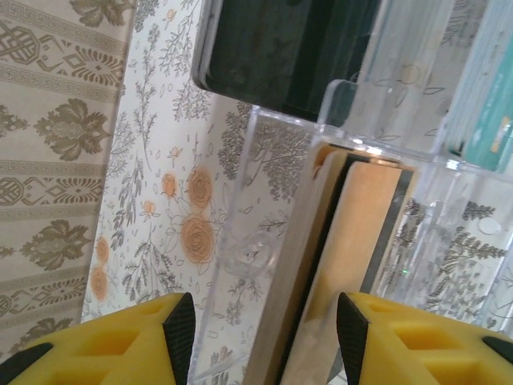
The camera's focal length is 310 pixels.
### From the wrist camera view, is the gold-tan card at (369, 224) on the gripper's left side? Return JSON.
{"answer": false}

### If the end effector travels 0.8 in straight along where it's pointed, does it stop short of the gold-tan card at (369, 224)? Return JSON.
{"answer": false}

